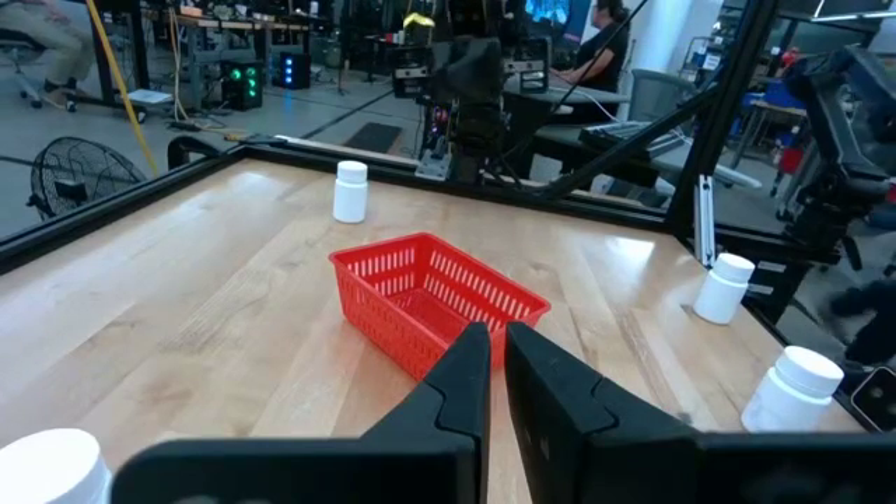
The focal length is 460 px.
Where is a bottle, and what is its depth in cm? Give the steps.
Location: (350, 193)
Opposite edges: (348, 221), (353, 161)
Size in the image = sqrt((353 - 348)^2 + (221 - 161)^2) = 60 px
True size ≈ 7.4 cm
Distance = focal length * true size / size in the image = 460 * 7.4 / 60 = 56.7 cm
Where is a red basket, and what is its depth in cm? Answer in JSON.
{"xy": [417, 289], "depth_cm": 44.7}
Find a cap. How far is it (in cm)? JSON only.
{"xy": [53, 469], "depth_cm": 16.0}
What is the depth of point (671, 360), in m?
0.42
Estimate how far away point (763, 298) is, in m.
0.76
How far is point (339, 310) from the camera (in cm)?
39.9
